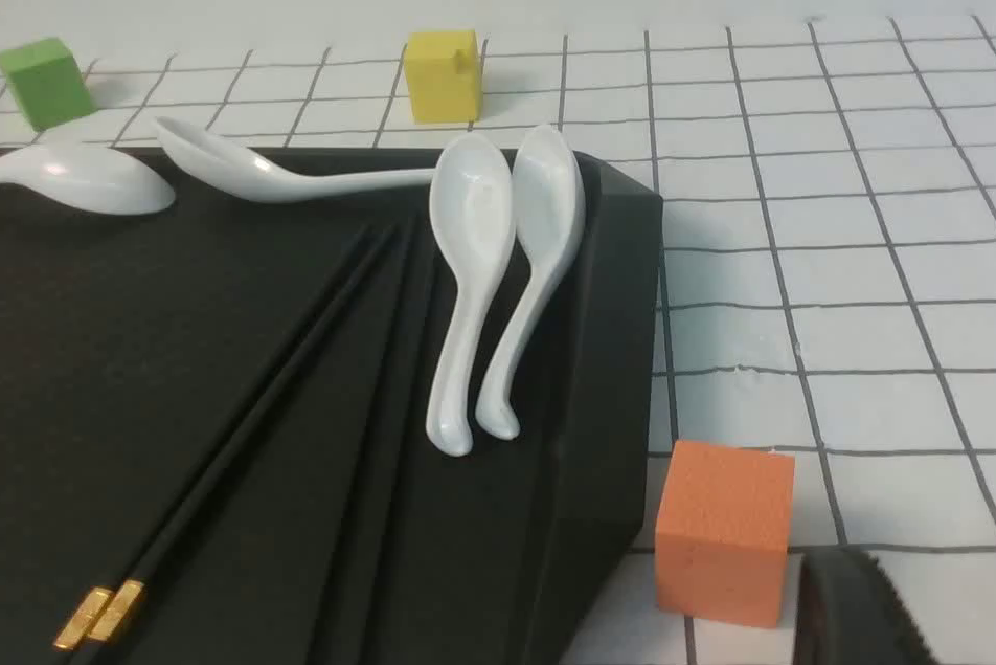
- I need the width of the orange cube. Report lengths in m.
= 0.033
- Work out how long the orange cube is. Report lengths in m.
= 0.048
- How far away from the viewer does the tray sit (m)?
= 0.361
